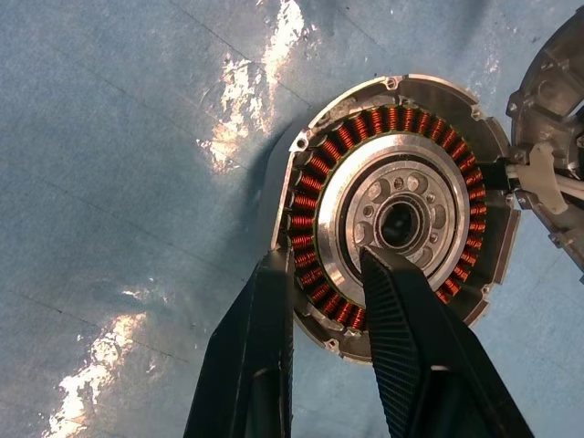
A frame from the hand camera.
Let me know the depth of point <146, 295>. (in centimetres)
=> 13.7
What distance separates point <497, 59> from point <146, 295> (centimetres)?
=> 18.9
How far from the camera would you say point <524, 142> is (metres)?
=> 0.120
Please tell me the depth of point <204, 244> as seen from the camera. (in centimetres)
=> 14.0
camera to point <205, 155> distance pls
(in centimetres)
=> 13.4
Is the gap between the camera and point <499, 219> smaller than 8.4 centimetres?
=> no
